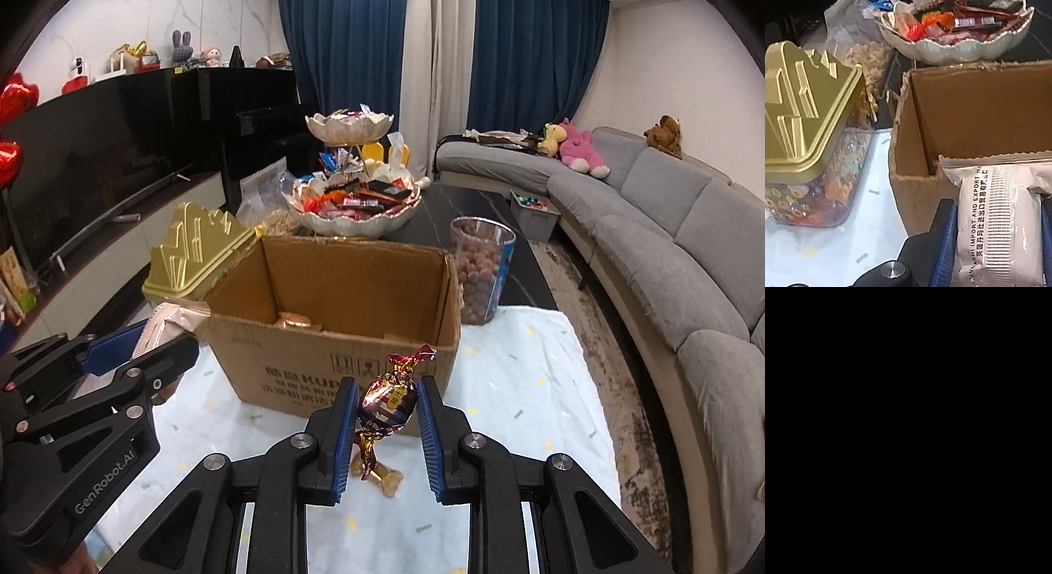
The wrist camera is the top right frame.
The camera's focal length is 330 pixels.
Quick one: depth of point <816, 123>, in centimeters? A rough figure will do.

36

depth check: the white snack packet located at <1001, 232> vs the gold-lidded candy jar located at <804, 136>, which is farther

gold-lidded candy jar

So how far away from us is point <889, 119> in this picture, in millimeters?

541

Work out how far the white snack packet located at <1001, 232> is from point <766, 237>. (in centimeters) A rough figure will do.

37

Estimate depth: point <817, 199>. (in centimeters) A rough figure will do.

36

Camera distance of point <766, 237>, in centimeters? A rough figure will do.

39

